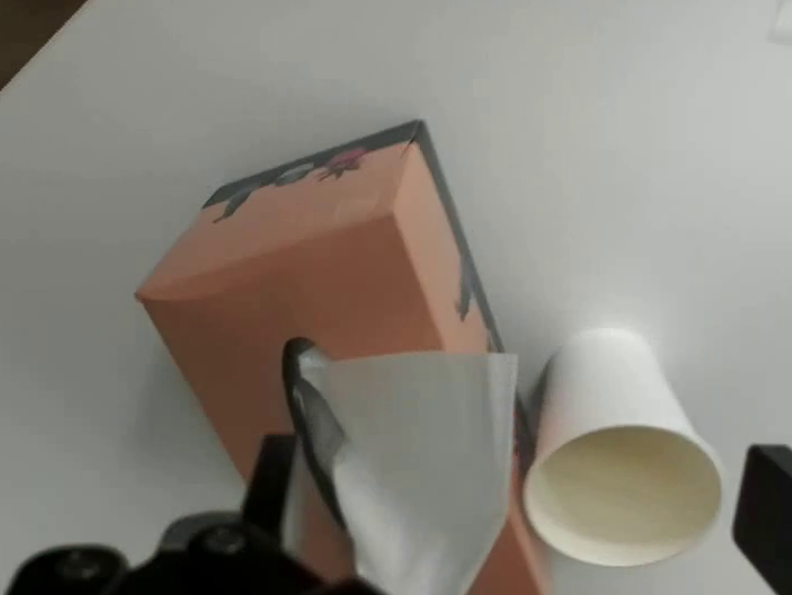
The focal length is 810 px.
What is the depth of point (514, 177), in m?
0.412
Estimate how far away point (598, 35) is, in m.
0.371
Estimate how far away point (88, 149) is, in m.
0.436
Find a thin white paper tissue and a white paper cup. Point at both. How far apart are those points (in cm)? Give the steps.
Thin white paper tissue: at (423, 404), depth: about 29.8 cm
White paper cup: at (625, 474), depth: about 40.8 cm
Difference across the image: about 11.5 cm
Depth difference = 40.8 - 29.8 = 11.0 cm
Total distance = sqrt(difference across the image^2 + depth difference^2) = sqrt(11.5^2 + 11.0^2) = 15.9 cm
